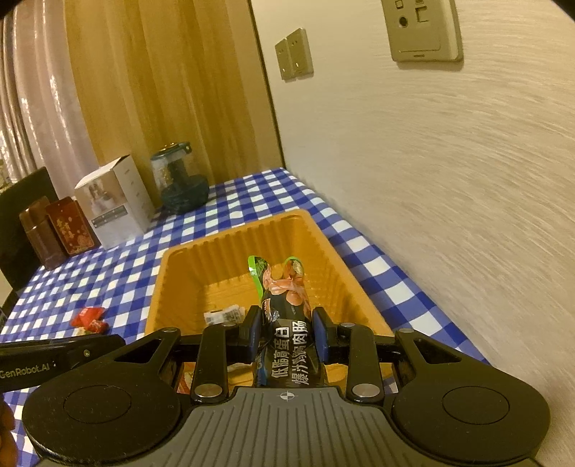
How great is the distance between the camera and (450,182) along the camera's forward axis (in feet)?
0.66

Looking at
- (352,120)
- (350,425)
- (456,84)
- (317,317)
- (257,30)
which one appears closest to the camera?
(350,425)

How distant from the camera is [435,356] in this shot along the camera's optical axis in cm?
7.2

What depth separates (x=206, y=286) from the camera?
0.38m

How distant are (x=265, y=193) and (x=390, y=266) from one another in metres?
0.37

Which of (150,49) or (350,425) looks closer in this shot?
(350,425)

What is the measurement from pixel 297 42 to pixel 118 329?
54.9 centimetres

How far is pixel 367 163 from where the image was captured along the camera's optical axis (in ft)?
1.10

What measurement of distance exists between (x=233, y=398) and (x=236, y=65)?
2.430 ft

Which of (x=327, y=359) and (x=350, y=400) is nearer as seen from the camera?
(x=350, y=400)

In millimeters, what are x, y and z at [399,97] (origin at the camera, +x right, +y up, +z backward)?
(114, 151, -221)

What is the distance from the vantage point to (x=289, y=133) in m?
0.62

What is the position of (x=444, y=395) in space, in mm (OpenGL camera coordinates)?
(38, -35, -50)

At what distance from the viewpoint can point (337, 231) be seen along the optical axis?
429 mm

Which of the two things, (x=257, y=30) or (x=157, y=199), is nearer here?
(x=257, y=30)

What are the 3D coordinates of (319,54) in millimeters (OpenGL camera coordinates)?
(52, 292, -327)

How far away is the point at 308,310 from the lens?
0.14 metres

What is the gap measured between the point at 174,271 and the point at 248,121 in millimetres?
497

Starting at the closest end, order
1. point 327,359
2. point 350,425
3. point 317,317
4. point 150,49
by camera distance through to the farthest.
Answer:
1. point 350,425
2. point 327,359
3. point 317,317
4. point 150,49

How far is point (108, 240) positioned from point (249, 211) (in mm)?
374

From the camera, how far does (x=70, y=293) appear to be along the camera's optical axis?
448 millimetres

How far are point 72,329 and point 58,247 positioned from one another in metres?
0.37

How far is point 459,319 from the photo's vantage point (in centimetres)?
23.5
